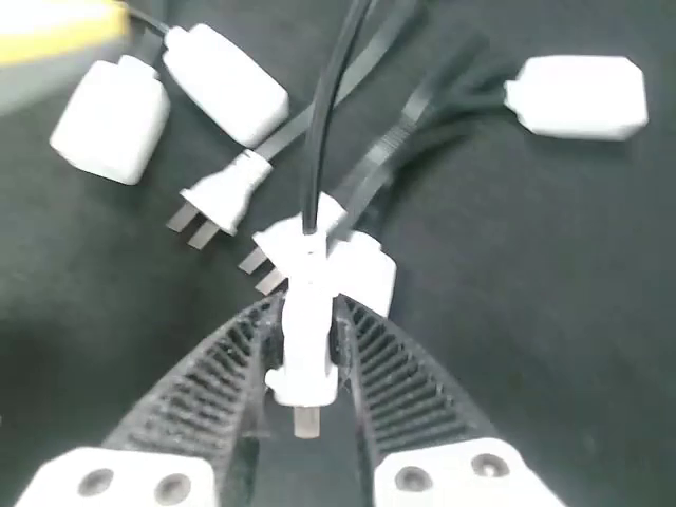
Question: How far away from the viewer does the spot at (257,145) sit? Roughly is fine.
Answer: The spot at (257,145) is at a depth of 23 cm.

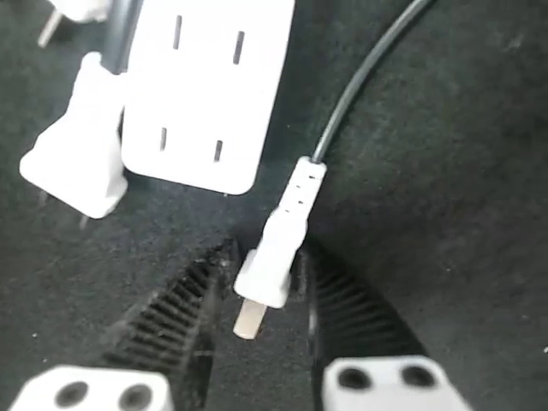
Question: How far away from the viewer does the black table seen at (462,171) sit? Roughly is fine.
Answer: The black table seen at (462,171) is at a depth of 10 cm.

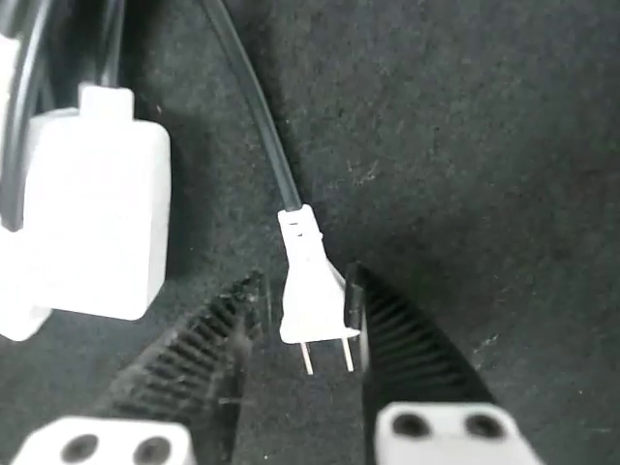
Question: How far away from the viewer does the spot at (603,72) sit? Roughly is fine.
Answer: The spot at (603,72) is at a depth of 11 cm.

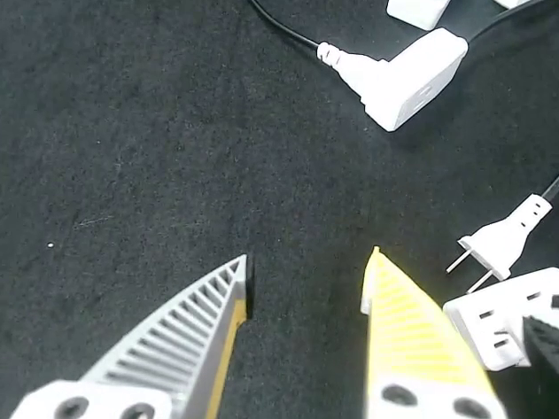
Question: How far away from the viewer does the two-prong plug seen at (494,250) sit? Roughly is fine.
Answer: The two-prong plug seen at (494,250) is at a depth of 18 cm.

